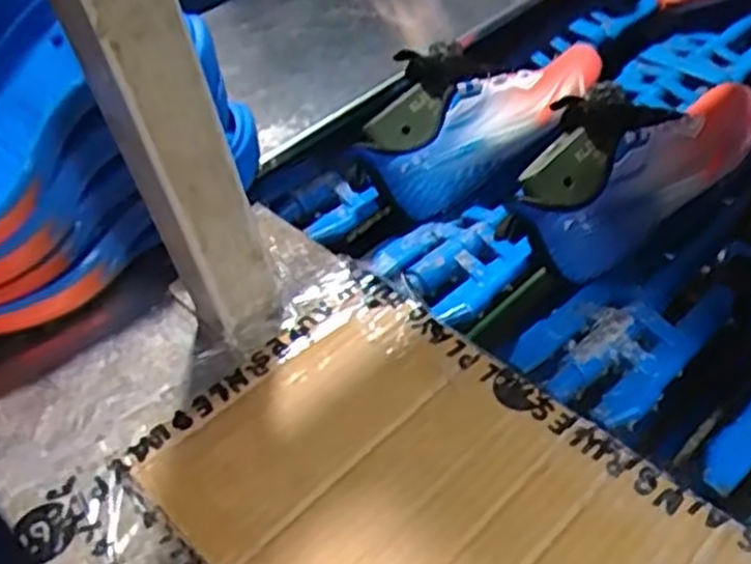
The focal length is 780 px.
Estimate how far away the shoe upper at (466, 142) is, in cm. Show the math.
Endpoints: (360, 155), (600, 58)
Real size ≈ 21.5 cm
Apparent size = √((600 - 360)² + (155 - 58)²) = 259 px
Distance = focal length × real size / apparent size = 780 × 21.5 / 259 = 64.7 cm
